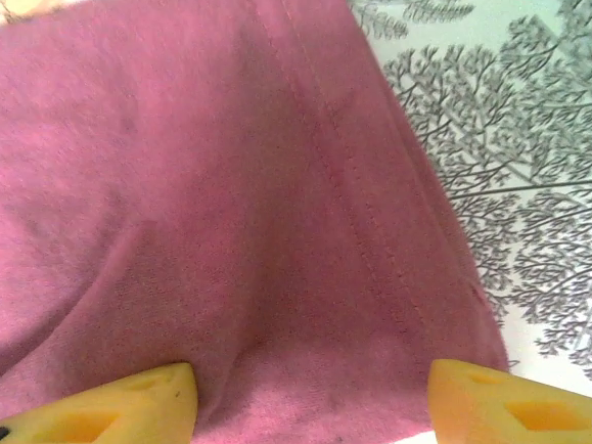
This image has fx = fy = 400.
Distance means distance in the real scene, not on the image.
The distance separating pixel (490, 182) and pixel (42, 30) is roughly 12 cm.
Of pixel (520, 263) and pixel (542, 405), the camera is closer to pixel (542, 405).
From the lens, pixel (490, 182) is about 10 cm away.
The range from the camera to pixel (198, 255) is 10 cm.
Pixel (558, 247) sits 10 cm from the camera.
